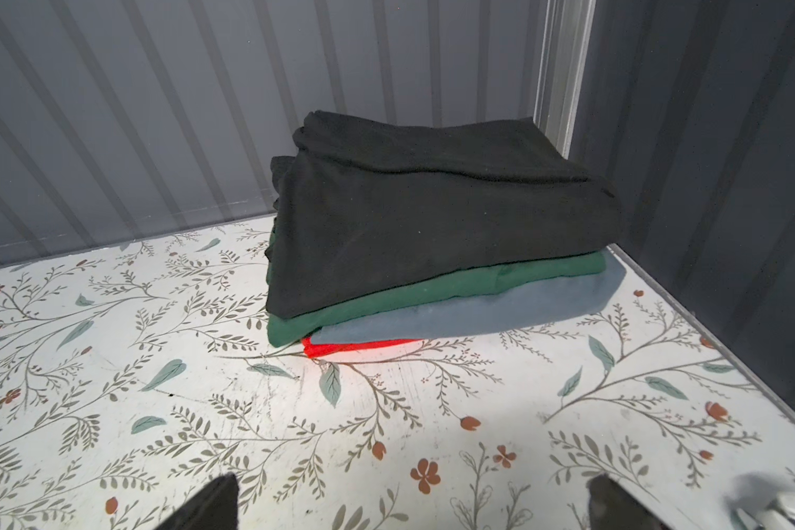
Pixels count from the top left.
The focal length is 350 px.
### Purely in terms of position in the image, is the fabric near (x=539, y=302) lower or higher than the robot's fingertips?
higher

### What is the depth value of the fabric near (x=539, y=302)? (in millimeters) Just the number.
242

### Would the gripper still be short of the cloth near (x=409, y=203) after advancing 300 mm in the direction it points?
no

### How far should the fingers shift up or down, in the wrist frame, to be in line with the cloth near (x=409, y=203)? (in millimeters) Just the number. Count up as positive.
30

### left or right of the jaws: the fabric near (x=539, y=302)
right

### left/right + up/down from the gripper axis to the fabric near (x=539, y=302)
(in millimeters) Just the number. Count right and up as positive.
(88, -27)

